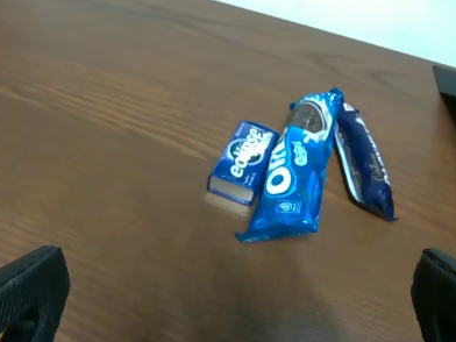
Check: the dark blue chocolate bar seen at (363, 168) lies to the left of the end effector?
no
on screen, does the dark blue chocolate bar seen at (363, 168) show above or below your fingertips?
above
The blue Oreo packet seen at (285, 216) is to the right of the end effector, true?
yes
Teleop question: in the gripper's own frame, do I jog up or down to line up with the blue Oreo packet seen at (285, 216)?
down
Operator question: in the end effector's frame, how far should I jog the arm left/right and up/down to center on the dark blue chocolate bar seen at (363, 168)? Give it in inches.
4.3 inches right; 3.9 inches down
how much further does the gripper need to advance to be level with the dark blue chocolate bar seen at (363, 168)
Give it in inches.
~8.4 inches
